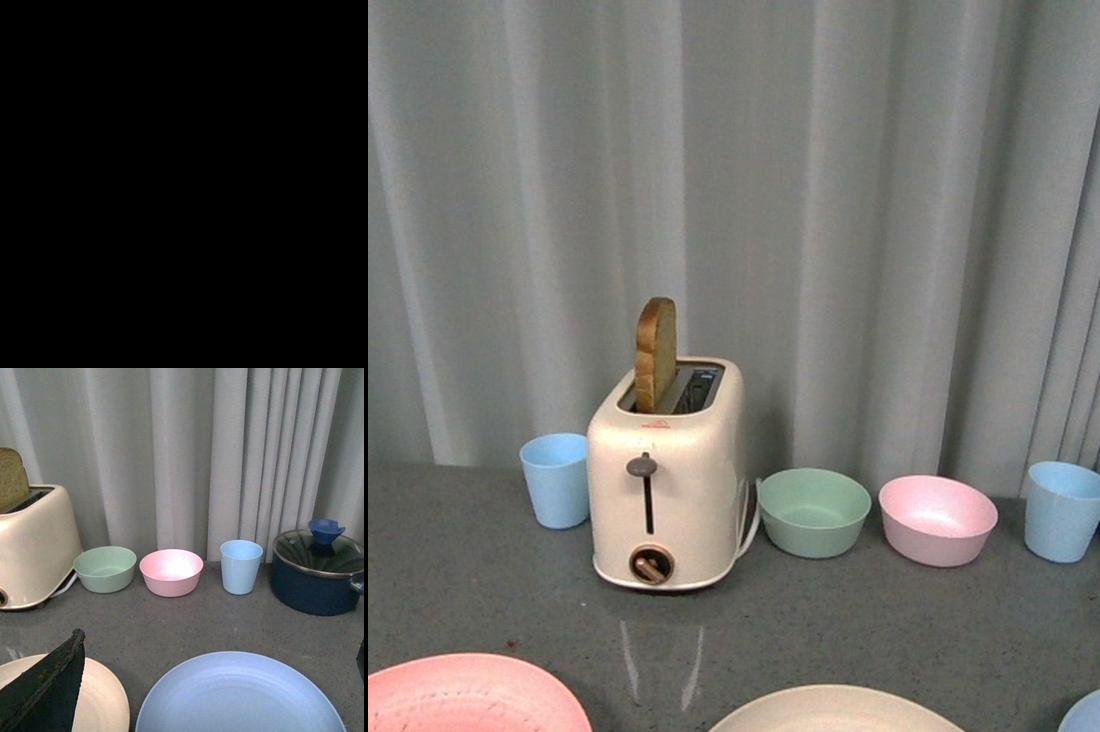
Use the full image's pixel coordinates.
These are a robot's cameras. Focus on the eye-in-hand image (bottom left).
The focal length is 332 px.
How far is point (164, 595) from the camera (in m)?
0.58
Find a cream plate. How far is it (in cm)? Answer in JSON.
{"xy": [104, 709], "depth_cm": 37.5}
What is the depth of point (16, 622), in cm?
52.5
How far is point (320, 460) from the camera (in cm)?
58.4
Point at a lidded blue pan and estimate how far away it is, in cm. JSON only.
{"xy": [320, 572], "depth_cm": 50.4}
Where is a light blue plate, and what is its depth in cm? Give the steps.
Location: (241, 712)
Edge pixels: (141, 709), (335, 709)
Apparent span = 335 − 141 = 194 px
Physical span ≈ 21.5 cm
Depth = focal length × physical span ÷ apparent span = 332 × 21.5 ÷ 194 = 36.8 cm
